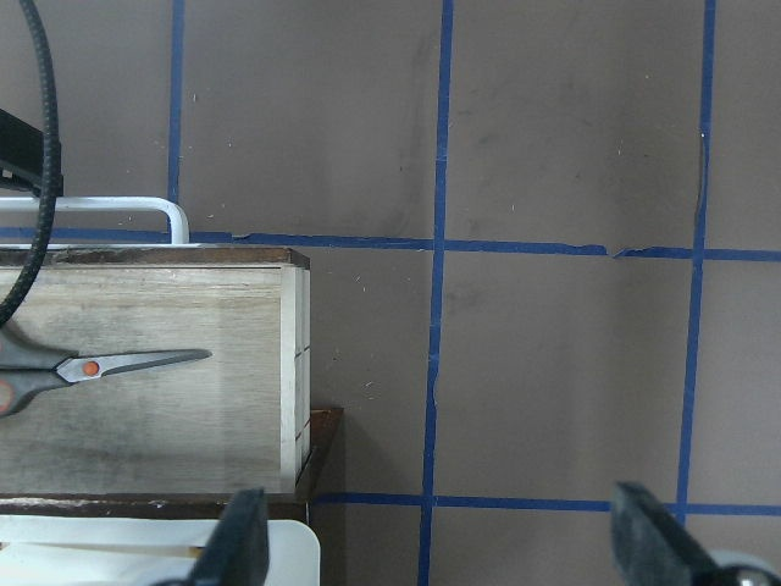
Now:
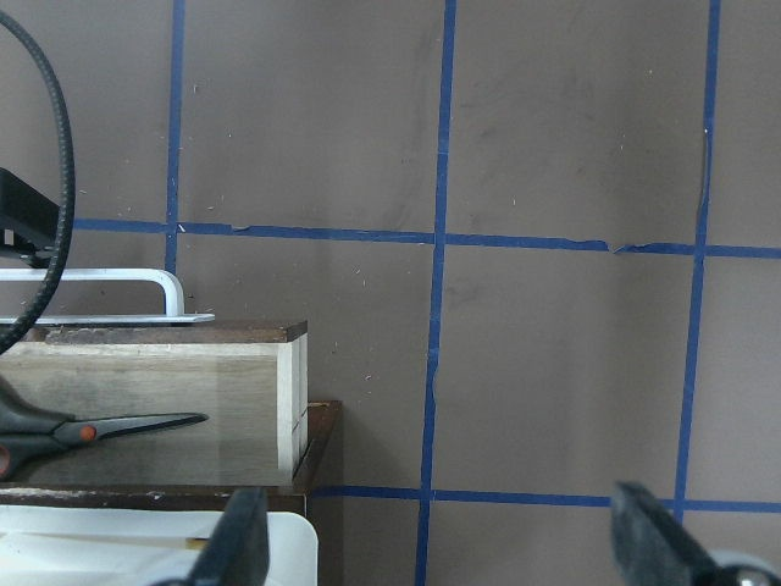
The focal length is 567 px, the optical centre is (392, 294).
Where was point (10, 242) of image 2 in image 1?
moved
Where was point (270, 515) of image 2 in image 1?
[271, 523]
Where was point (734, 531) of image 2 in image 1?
[736, 535]
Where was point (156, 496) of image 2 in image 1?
[159, 505]
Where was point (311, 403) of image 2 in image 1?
[313, 410]
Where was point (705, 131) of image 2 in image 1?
[702, 135]
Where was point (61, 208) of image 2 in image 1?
moved
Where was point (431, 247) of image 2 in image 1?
[430, 253]
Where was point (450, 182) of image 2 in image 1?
[449, 189]
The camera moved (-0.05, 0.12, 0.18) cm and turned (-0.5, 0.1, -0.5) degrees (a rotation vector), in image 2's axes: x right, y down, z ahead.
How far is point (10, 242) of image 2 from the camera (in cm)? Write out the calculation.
In image 1: it moved, so can't triangulate
Depth ≈ 34.7 cm
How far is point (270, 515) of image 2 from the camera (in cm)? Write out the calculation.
In image 1: (271, 523)
Lens distortion: small
With the camera's turn undone = (271, 523) rotated by (0.5, -0.1, 0.5) degrees = (268, 516)
Disparity in x = 268 − 270 = -2 px, too small to triangulate
Depth ≈ 31.2 cm
